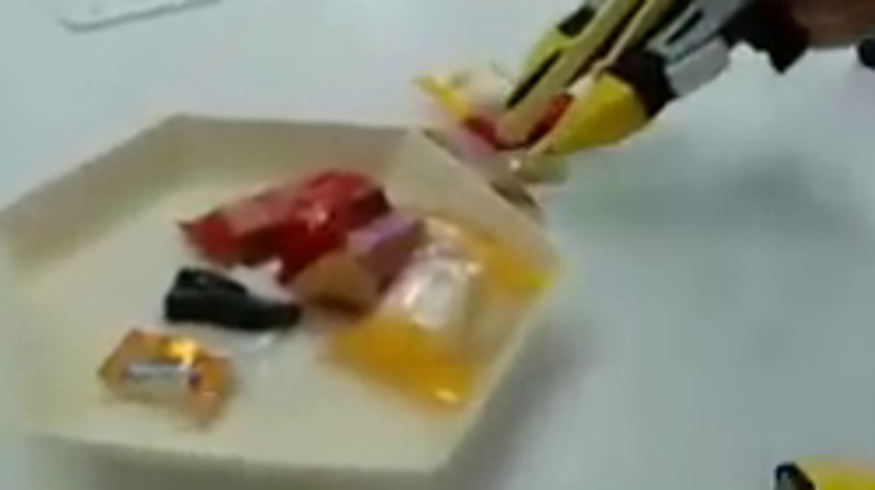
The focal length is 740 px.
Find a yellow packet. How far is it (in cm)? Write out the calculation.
Pixel: (453, 306)
Edges: (395, 285), (500, 355)
Apparent size = sqrt((500 - 395)^2 + (355 - 285)^2) = 126 px
True size: about 4.4 cm
Depth = focal length * true size / apparent size = 740 * 4.4 / 126 = 25.8 cm
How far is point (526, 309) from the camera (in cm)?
24.9
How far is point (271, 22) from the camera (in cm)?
57.7
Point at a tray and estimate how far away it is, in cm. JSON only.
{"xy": [85, 250], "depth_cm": 30.1}
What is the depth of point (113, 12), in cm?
58.7
